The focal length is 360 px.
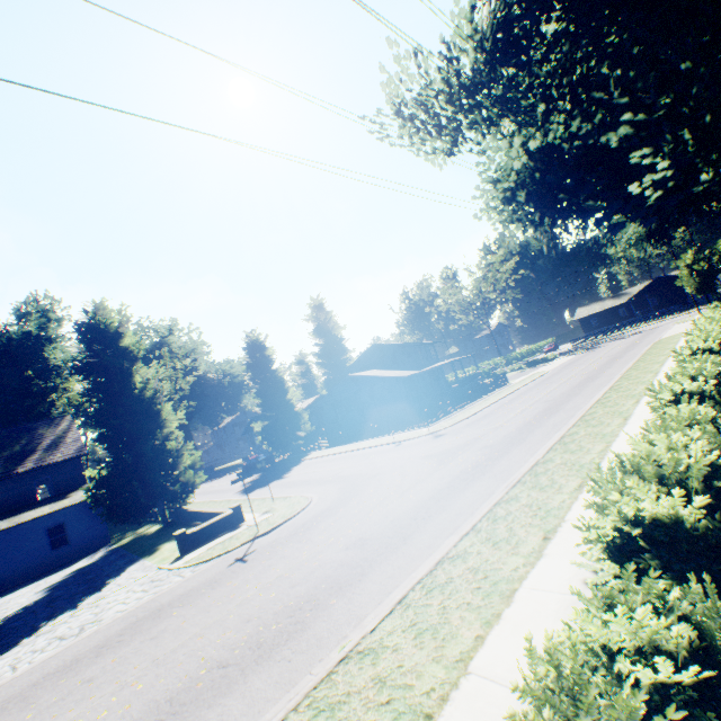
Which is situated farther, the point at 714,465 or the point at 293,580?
the point at 293,580

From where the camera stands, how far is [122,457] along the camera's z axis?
22.6 m

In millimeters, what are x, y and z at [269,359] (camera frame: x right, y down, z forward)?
(-11061, -69, 43969)

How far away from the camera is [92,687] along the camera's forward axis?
24.3 ft

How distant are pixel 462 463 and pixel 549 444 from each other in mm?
3259

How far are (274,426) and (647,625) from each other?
41.3 m

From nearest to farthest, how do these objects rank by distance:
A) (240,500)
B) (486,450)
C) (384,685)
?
(384,685)
(486,450)
(240,500)

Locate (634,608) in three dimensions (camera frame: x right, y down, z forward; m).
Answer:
(2.83, 2.57, 3.72)

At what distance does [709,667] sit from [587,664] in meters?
1.04

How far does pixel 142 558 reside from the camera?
17.4 m

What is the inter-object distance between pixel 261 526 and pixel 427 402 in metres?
32.0

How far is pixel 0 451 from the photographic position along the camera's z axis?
28.5 metres

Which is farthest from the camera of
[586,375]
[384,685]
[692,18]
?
[586,375]

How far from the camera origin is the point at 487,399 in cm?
3114

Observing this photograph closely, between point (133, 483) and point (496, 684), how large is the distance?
23.2m

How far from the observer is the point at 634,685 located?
304cm

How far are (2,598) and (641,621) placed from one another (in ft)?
94.5

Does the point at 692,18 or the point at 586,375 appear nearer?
the point at 692,18

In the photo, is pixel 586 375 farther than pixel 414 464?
Yes

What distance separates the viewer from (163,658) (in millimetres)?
7598

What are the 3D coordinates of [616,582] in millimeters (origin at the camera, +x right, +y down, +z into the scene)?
(3480, 3021, 4895)

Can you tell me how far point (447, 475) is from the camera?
1345 centimetres

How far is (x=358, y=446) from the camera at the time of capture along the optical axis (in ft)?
97.0
